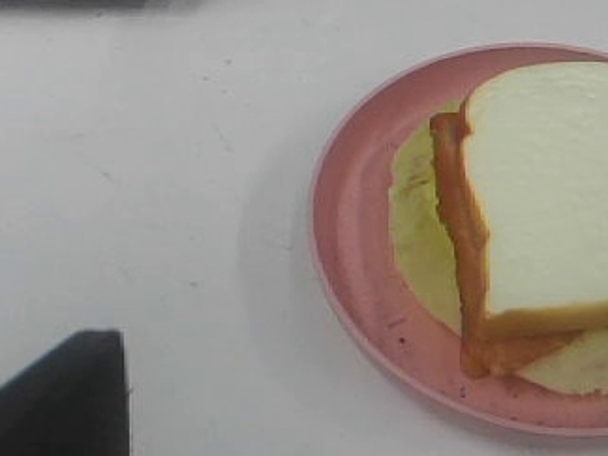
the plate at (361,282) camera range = 41.2 cm
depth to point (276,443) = 38.0 cm
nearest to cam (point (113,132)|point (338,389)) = point (338,389)
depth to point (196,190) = 46.3 cm
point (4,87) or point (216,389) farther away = point (4,87)
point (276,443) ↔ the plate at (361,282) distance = 7.7 cm
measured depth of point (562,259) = 35.9 cm
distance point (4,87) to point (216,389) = 22.3 cm
